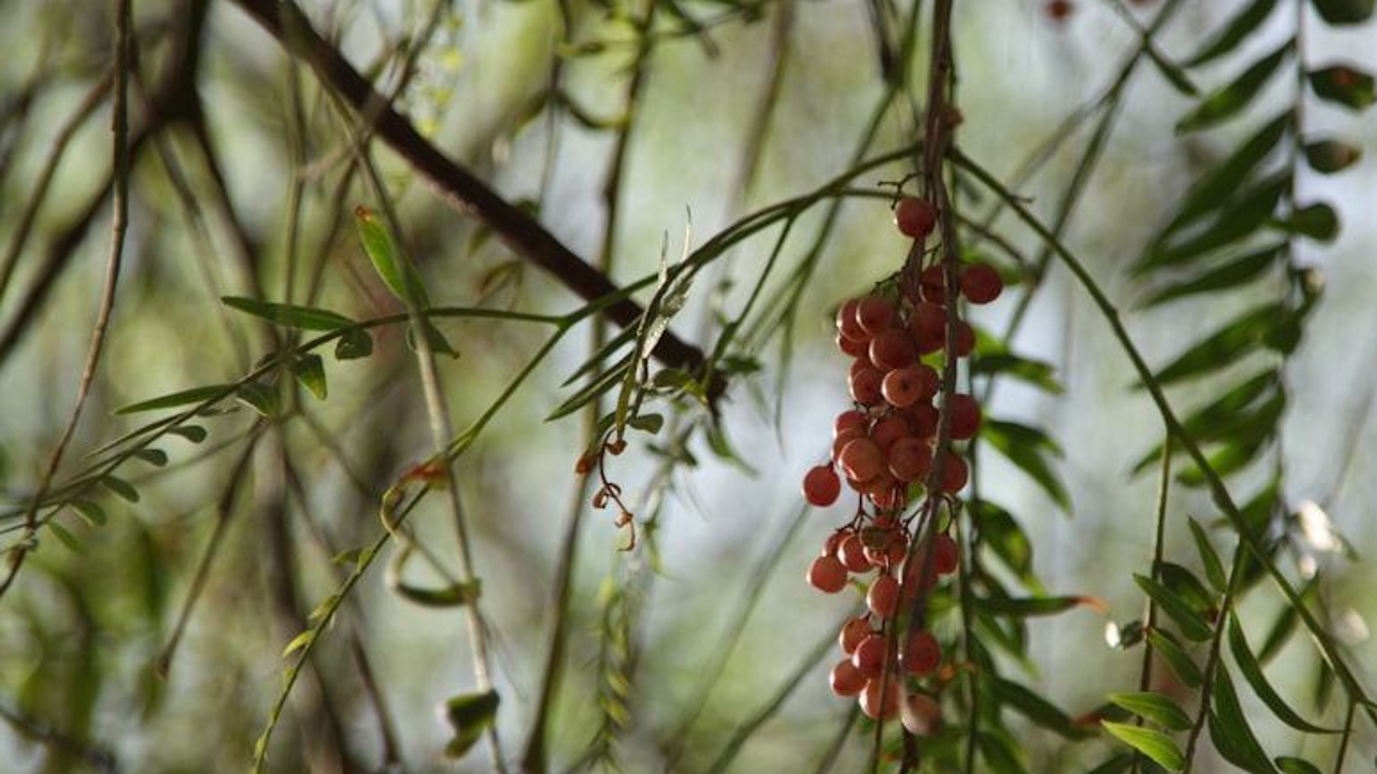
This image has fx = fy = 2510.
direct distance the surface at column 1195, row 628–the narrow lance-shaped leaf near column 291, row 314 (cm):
14.7
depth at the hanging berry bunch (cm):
37.1
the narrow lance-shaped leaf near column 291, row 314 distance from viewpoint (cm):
38.5
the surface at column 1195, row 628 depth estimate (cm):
38.4
